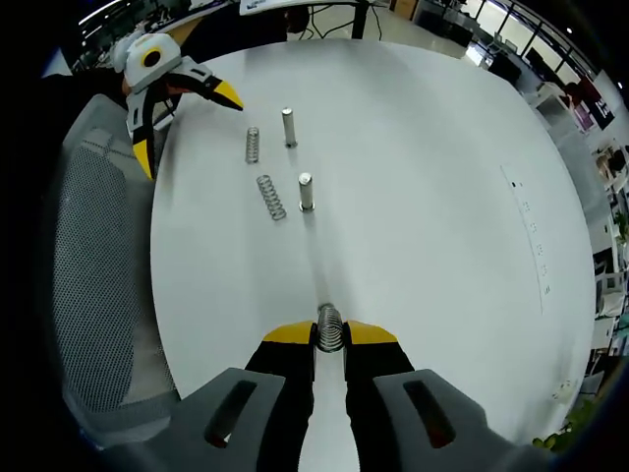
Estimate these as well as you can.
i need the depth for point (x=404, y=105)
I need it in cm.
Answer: 27.9 centimeters
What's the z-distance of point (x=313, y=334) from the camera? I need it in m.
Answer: 0.096 meters
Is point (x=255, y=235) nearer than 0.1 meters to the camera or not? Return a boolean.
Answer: false
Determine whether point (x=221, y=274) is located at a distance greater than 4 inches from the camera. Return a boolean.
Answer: true
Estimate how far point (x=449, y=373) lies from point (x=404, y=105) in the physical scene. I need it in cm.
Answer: 38.9 centimeters
